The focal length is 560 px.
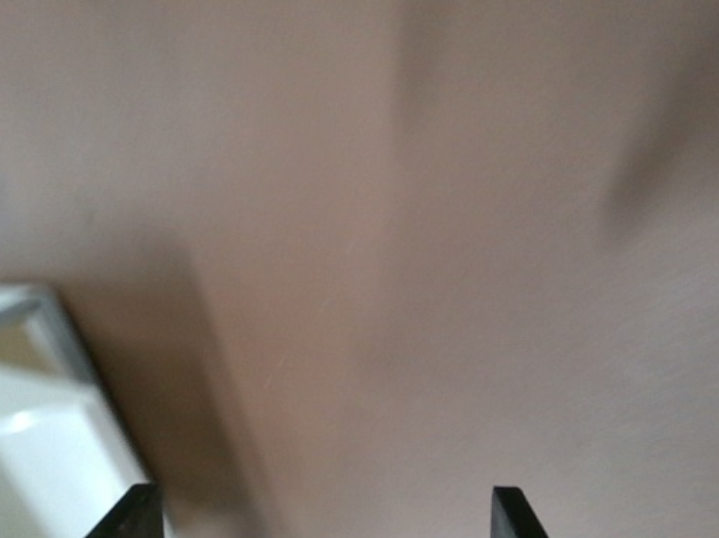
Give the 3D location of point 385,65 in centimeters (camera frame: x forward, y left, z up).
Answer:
(22.0, -1.0, 7.8)

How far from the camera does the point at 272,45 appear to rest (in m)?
0.246

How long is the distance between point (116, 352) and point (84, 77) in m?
0.215

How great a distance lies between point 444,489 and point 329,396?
0.082m

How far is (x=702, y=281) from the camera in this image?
0.188 m

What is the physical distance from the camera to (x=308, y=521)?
0.388 m

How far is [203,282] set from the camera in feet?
1.120

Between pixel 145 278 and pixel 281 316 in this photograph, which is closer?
pixel 281 316

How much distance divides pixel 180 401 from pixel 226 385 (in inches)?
2.71

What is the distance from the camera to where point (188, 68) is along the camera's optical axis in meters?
0.278

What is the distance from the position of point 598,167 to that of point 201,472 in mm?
389

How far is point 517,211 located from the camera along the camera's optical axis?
0.703 feet

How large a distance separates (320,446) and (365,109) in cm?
20.9

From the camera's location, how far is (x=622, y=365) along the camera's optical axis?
8.45 inches

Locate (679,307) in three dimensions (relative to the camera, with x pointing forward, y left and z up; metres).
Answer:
(0.195, -0.113, -0.014)

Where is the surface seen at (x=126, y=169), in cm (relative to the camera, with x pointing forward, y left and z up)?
(33.7, 13.8, 5.8)

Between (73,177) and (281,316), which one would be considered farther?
(73,177)

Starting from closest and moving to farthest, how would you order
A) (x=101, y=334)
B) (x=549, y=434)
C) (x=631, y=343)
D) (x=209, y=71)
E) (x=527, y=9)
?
(x=527, y=9) < (x=631, y=343) < (x=549, y=434) < (x=209, y=71) < (x=101, y=334)

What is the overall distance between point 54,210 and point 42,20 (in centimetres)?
13.3

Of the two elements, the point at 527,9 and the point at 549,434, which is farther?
the point at 549,434

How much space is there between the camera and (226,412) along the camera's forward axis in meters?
0.388

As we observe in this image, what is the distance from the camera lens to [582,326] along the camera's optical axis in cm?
21.8

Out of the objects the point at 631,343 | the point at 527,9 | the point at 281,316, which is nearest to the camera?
the point at 527,9
